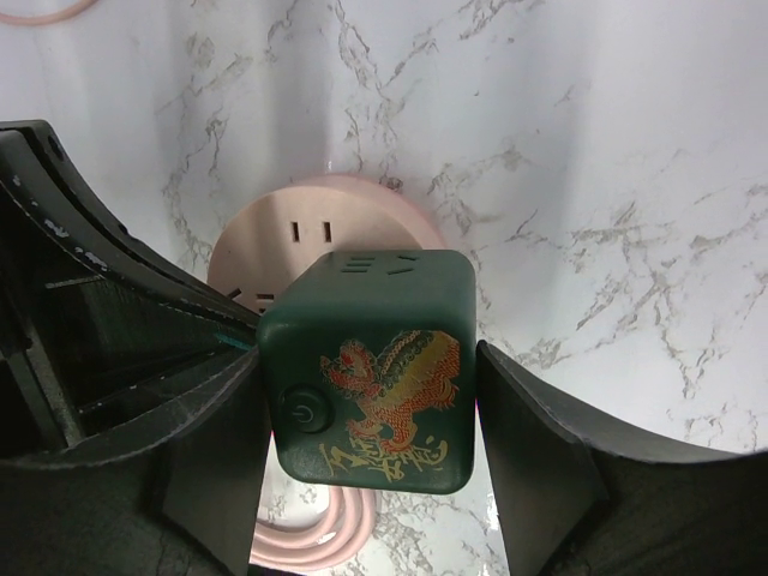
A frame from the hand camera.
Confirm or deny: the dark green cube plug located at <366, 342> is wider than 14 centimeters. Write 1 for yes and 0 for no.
0
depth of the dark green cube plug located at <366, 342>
11.5 centimeters, roughly.
